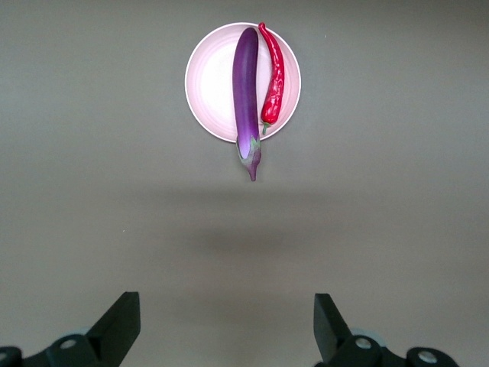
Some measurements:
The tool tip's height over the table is 393mm.
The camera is 544mm above the table.
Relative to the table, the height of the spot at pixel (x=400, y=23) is 0mm.
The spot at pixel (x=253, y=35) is 28mm above the table.
